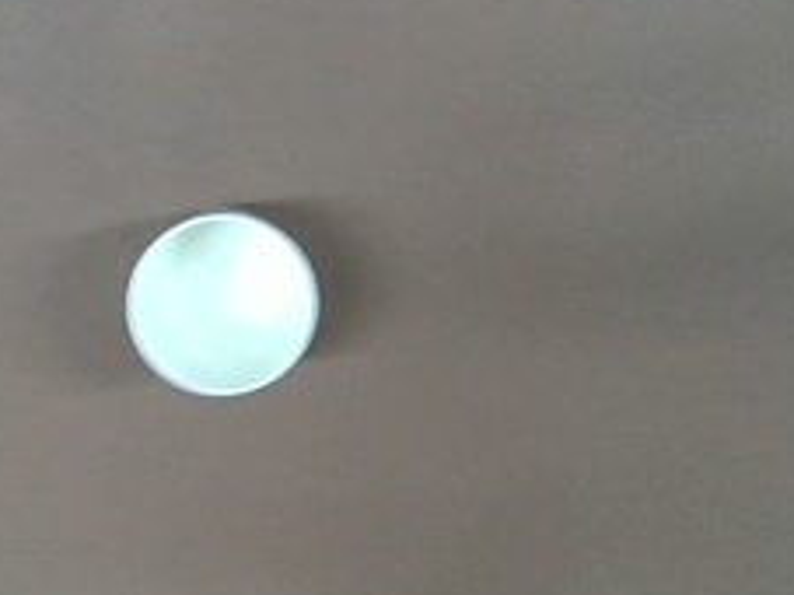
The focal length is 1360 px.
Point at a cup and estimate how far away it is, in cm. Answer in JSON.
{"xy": [225, 302], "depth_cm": 55.7}
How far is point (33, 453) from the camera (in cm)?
66.2
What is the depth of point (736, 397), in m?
0.651
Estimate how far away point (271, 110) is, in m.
0.633
